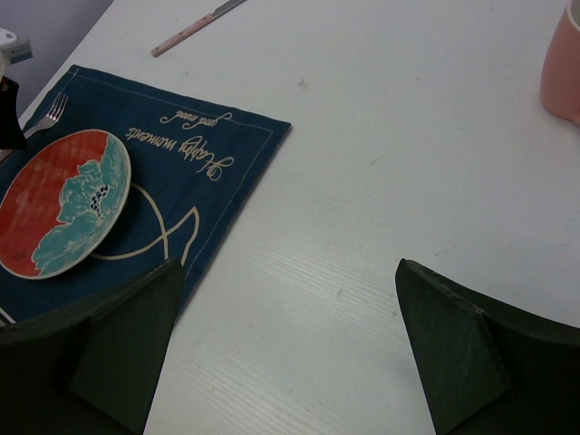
For someone facing the lens head-on, which arm, left or right, would have to reach across their body to touch the pink cup?
A: left
B: right
Answer: B
Which direction, left or right, would the pink cup travel in this view if relocated farther from the gripper on the same side?
A: right
B: left
Answer: A
